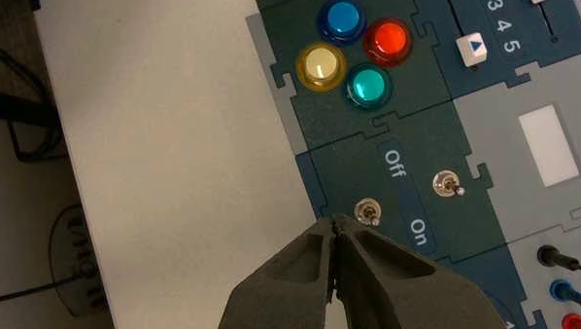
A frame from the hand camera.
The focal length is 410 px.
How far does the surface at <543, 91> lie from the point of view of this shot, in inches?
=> 10.5 inches.
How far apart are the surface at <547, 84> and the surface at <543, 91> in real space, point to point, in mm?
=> 5 millimetres.
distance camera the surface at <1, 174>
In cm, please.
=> 52.6 centimetres.
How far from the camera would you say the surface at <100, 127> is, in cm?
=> 37.3 centimetres.
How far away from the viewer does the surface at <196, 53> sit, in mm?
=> 366 millimetres.
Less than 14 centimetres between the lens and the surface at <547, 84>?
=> No.
